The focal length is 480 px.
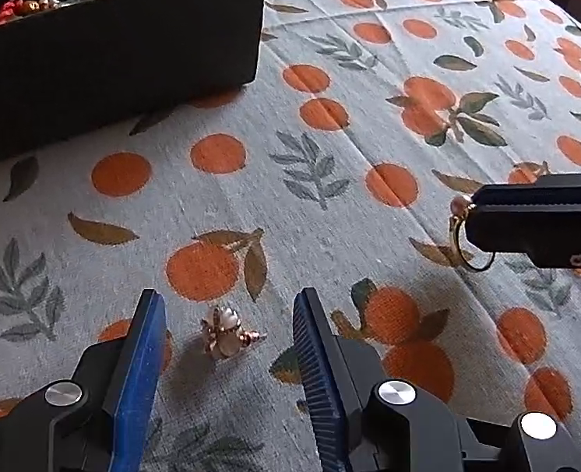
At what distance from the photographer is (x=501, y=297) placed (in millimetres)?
158

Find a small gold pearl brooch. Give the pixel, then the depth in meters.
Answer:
(227, 334), 0.130 meters

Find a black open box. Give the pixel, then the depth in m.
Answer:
(92, 44), 0.139 m

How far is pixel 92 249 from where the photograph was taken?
0.14m

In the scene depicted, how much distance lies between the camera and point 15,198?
0.488ft

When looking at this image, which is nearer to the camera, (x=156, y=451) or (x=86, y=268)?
(x=156, y=451)

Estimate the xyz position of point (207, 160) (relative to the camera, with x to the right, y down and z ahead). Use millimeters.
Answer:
(-30, -28, 172)

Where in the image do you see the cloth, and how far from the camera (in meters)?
(308, 121), 0.192 meters

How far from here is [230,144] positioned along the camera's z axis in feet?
0.58

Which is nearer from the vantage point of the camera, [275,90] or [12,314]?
[12,314]

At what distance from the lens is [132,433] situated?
0.08m

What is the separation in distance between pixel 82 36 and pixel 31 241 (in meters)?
0.07

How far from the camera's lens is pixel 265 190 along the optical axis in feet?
0.55

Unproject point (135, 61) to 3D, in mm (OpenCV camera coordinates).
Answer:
(-54, -61, 155)

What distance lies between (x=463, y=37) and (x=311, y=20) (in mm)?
95

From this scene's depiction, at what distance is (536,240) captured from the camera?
0.14 meters

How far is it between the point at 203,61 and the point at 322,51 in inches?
2.92

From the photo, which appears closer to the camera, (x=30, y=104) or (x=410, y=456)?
(x=410, y=456)

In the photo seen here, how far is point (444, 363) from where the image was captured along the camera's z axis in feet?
0.46
